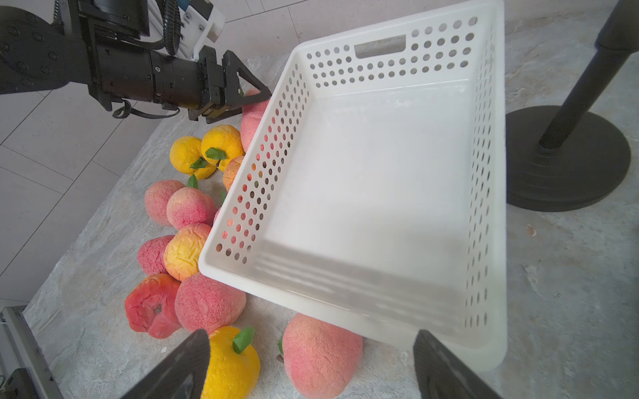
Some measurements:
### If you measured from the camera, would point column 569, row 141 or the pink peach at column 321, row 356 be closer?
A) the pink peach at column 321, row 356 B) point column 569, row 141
A) the pink peach at column 321, row 356

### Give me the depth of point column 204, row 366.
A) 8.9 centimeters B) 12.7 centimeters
A) 8.9 centimeters

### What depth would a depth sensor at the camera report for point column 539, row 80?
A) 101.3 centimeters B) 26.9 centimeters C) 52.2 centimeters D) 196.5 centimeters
B) 26.9 centimeters

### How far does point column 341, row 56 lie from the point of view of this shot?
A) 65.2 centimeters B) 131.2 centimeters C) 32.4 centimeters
C) 32.4 centimeters

